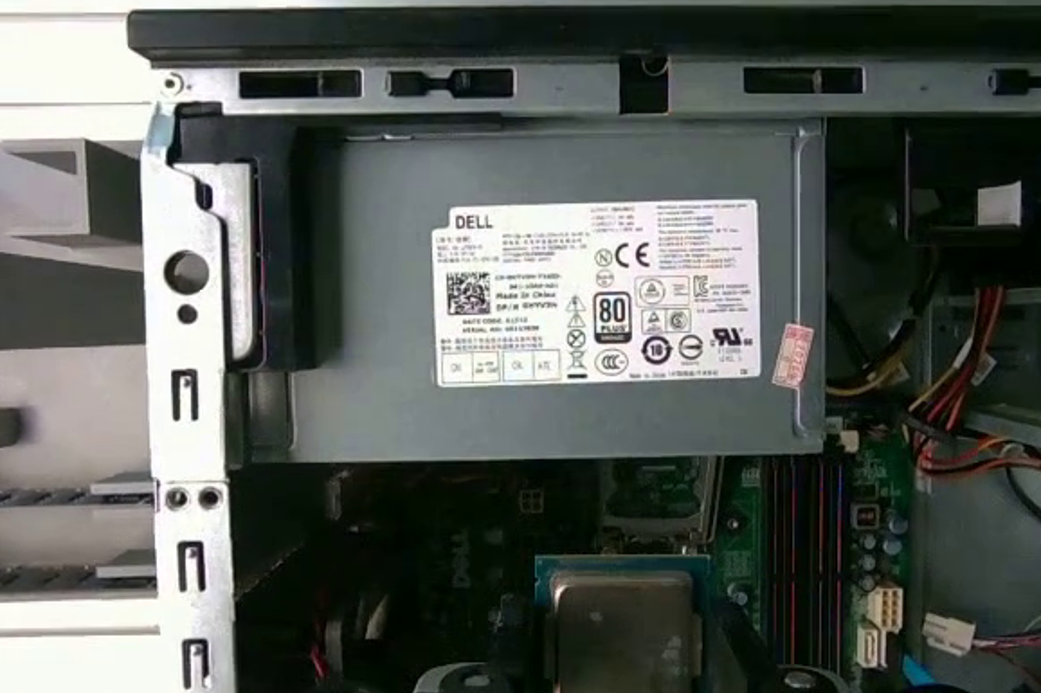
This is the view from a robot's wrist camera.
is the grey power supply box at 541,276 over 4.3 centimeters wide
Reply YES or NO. YES
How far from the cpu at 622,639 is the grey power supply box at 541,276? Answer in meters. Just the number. 0.08
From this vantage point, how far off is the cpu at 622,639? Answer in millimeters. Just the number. 151
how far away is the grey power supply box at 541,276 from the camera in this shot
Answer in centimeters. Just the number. 17
